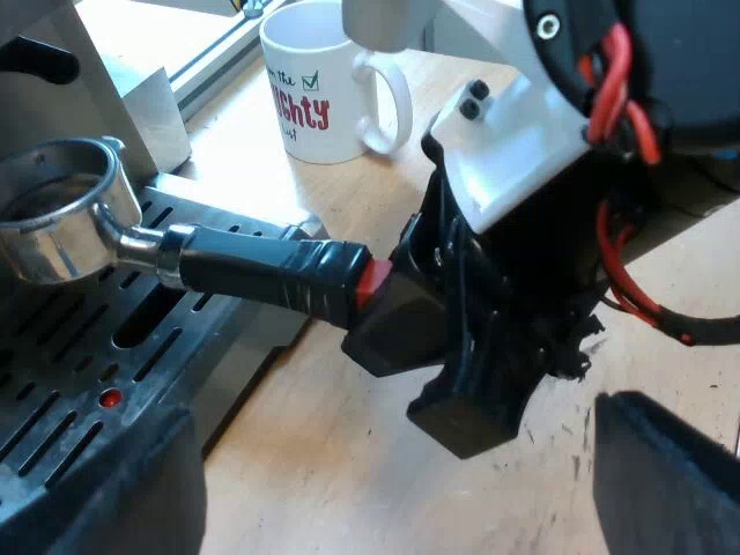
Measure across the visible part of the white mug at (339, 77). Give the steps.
True size ≈ 9.7 cm
Edge pixels: (272, 92), (397, 66)
Size in pixels = √((397 − 272)² + (92 − 66)²) = 128 px
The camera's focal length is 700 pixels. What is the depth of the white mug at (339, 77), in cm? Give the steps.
Distance from the camera = focal length × true size / size in pixels = 700 × 9.7 / 128 = 53.0 cm
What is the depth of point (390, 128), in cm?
57.8
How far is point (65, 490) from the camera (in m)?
0.088
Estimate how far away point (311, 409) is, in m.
0.391
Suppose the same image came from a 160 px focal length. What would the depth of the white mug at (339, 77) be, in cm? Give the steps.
Distance from the camera = focal length × true size / size in pixels = 160 × 9.7 / 128 = 12.1 cm
